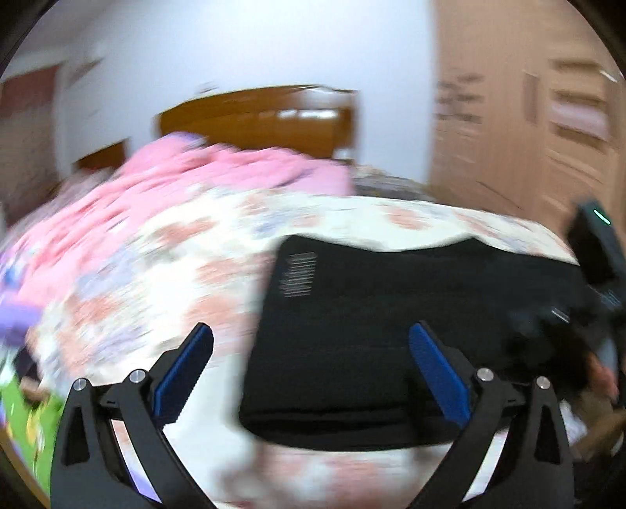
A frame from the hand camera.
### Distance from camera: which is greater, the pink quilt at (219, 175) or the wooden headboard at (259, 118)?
The more distant is the wooden headboard.

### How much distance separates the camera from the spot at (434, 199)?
Close to 141.3 cm.

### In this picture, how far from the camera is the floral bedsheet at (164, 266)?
31.7 cm.

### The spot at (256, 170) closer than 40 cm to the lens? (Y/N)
N

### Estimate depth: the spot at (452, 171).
Maybe 126.8 cm.

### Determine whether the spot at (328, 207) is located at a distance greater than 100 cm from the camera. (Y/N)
N

